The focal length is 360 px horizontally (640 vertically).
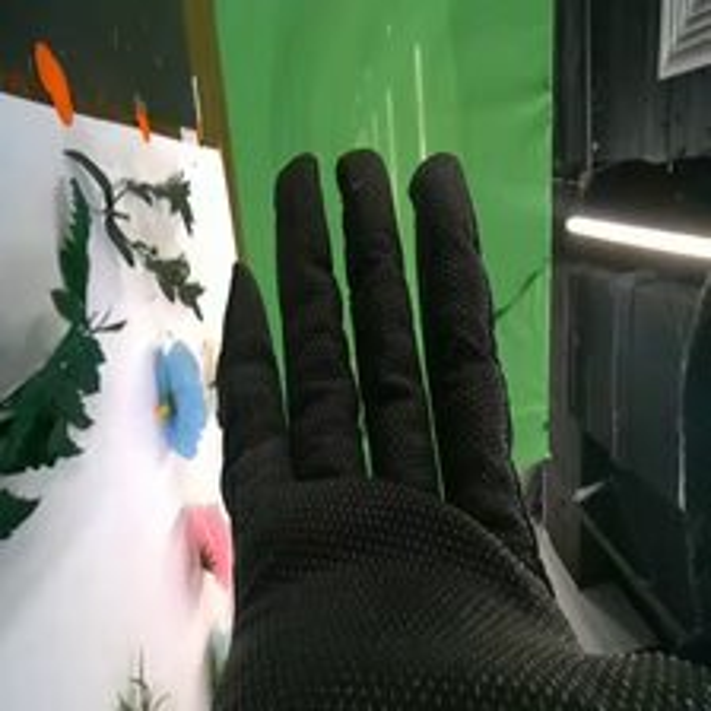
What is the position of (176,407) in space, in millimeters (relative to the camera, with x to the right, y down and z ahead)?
(-140, 24, 274)

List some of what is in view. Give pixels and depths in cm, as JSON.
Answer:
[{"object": "blue flower", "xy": [182, 398], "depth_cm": 27.4}, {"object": "pink flower", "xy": [207, 544], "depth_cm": 30.9}]

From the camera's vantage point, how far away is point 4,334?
0.506ft

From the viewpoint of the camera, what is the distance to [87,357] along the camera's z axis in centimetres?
18.7

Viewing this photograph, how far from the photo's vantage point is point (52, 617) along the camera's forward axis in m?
0.162

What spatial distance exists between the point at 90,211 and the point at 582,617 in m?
3.536

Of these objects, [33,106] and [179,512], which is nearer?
[33,106]

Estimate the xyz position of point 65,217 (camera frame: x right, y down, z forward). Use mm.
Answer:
(-160, -42, 193)

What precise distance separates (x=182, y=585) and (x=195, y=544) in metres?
0.029

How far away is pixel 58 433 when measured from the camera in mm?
165

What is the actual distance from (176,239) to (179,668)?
20.2 cm

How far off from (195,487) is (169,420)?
0.051m

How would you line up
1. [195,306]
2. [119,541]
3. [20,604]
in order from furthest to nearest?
[195,306] > [119,541] > [20,604]

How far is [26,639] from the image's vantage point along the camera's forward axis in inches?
5.92

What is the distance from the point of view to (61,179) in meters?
0.195

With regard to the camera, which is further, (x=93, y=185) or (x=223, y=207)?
(x=223, y=207)

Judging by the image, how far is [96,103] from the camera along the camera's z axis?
231 millimetres

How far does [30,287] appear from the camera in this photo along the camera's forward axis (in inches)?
6.60
